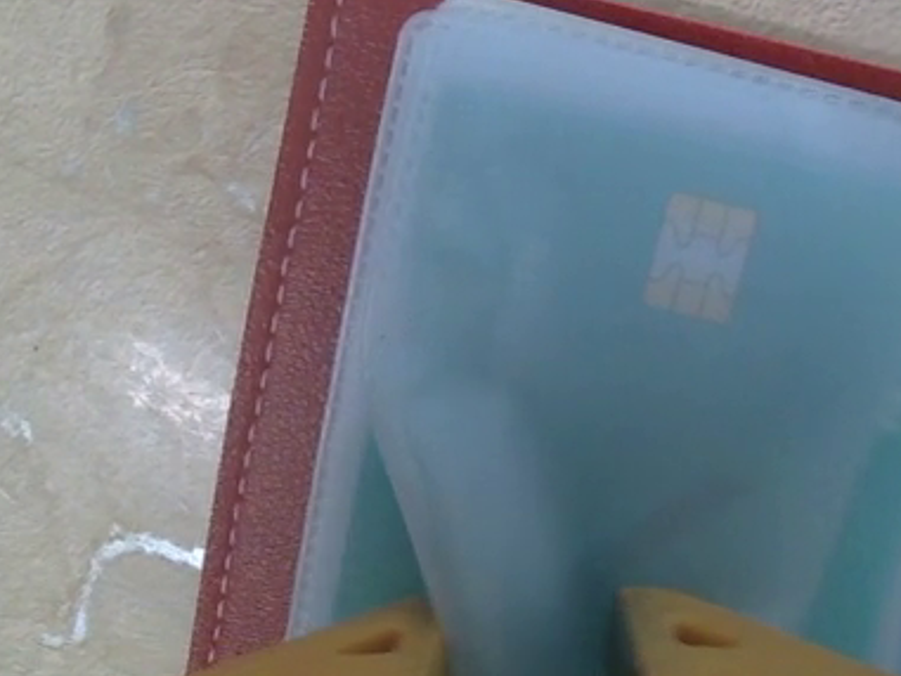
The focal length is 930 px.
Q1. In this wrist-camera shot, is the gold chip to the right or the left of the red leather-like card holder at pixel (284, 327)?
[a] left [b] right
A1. [b]

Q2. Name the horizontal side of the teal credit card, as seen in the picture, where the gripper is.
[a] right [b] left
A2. [b]

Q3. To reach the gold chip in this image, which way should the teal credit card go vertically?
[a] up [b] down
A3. [a]

